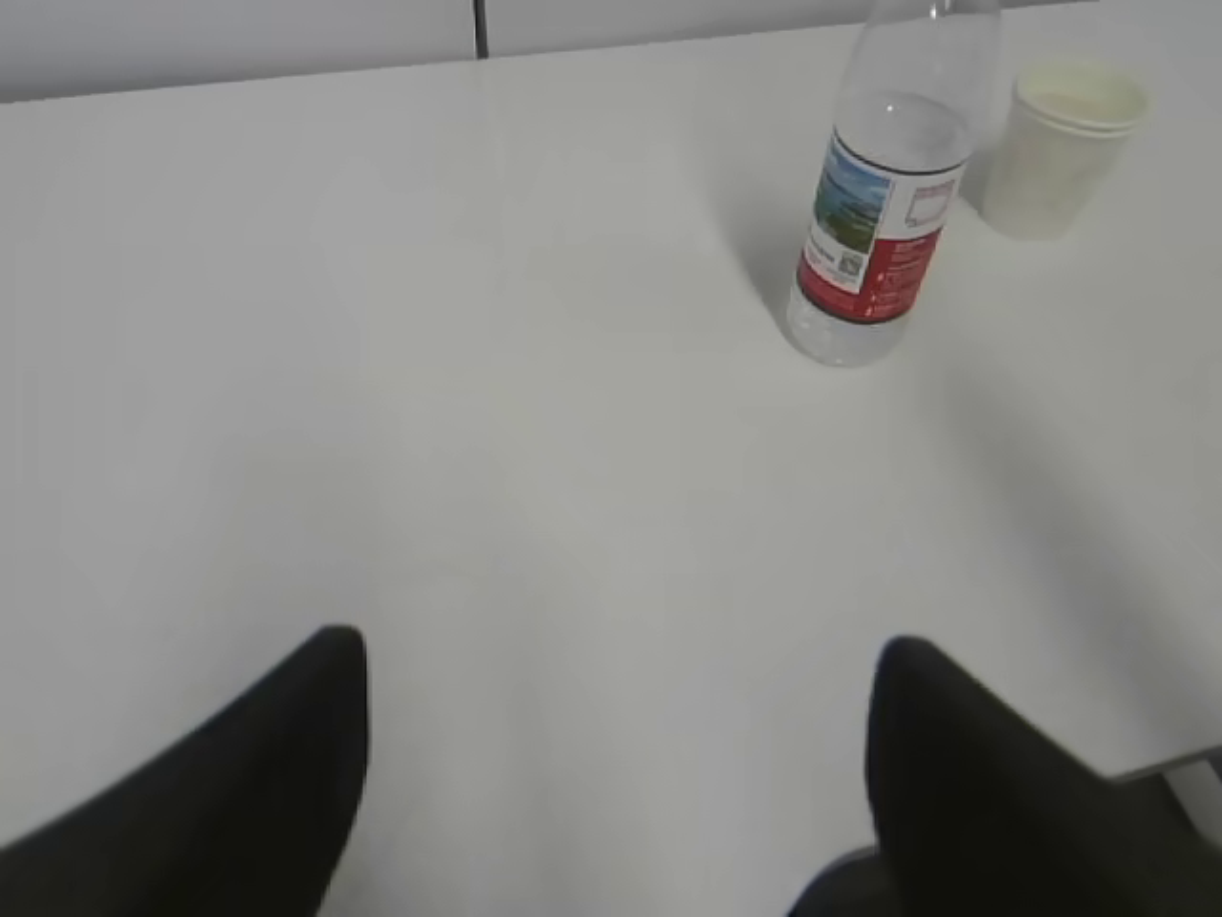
(1) Which is the far one, the cup at [1064, 146] or the bottle at [883, 213]? Reply in plain English.
Solution: The cup is more distant.
(2) How wide is the cup at [1064, 146], for grasping purposes? Reply in plain English.
Solution: It measures about 61 millimetres.
